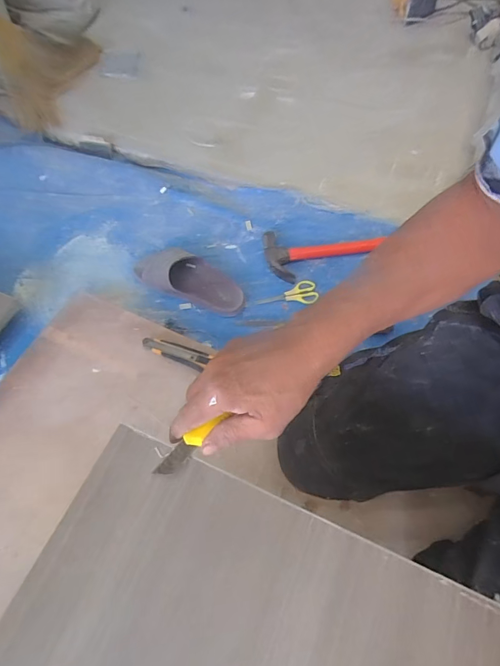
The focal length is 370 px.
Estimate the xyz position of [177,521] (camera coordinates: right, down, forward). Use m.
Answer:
(-0.059, 0.152, 0.299)

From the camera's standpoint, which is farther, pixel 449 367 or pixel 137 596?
pixel 449 367

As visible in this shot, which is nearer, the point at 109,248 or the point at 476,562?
the point at 476,562

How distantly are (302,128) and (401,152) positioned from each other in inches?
10.60

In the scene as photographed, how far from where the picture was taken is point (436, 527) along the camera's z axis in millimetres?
536

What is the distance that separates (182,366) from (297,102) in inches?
33.75

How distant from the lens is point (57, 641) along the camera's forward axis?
0.266 m

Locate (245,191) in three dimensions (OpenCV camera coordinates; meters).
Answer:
(-0.010, -0.345, 0.914)

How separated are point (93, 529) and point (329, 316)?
0.845ft

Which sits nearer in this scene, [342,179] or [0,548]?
[0,548]

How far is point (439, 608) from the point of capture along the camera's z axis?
269 millimetres

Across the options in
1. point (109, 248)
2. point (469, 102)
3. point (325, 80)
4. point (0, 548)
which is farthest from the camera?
point (325, 80)

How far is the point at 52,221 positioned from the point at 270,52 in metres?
0.837

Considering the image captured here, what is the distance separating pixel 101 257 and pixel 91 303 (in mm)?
137

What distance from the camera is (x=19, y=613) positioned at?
27.3 centimetres

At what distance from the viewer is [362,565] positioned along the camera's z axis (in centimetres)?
28.2

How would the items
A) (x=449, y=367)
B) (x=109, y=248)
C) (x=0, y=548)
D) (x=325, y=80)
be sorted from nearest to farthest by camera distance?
(x=449, y=367) < (x=0, y=548) < (x=109, y=248) < (x=325, y=80)

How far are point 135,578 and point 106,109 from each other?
1.259 m

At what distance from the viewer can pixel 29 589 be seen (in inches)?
11.04

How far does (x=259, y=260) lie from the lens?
0.807 metres

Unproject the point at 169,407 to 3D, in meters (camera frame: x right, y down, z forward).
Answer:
(-0.135, 0.124, 0.623)

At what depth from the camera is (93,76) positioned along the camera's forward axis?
1092 mm

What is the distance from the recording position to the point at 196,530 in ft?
0.965
